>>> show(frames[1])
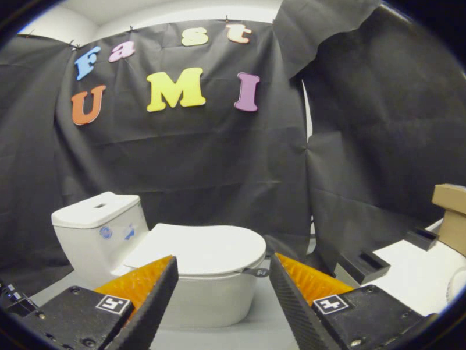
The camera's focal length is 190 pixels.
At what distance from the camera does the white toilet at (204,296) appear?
~40.3 centimetres
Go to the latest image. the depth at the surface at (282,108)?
~108.1 centimetres
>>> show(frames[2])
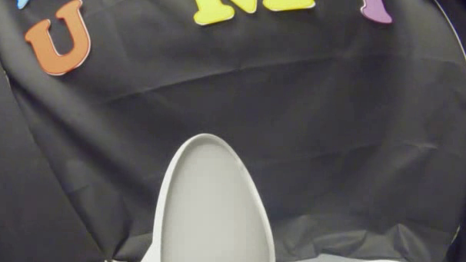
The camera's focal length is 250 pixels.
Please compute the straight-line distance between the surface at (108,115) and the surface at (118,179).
~35.9 centimetres
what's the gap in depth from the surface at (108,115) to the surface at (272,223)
~16.1 centimetres
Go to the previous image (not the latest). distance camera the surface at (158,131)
~111.3 centimetres
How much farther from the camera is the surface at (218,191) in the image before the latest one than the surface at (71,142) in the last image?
26.2 centimetres
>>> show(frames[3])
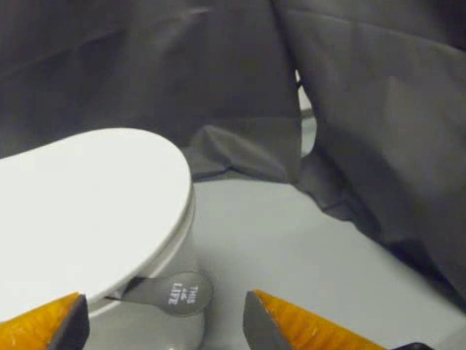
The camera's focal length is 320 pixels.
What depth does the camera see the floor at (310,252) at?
~68.3 centimetres
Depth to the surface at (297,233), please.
~74.5 centimetres
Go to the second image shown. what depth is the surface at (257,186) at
~101.1 centimetres
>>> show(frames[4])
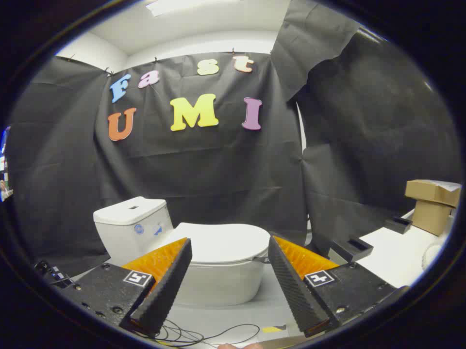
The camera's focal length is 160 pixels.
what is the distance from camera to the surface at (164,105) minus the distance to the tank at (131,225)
~70.7 centimetres
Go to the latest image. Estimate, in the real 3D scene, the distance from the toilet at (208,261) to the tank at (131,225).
~28.3 centimetres
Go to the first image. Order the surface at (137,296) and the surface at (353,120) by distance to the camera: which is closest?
The surface at (137,296)
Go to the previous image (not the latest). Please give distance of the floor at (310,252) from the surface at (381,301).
~21.9 centimetres
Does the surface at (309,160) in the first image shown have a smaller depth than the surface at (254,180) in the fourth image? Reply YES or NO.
YES
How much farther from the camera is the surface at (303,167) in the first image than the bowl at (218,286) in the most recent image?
68.0 centimetres
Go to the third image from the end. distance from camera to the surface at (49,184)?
~87.9 centimetres
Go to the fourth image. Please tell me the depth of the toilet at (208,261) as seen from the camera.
~40.7 centimetres
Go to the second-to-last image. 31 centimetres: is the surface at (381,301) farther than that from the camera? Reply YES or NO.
YES
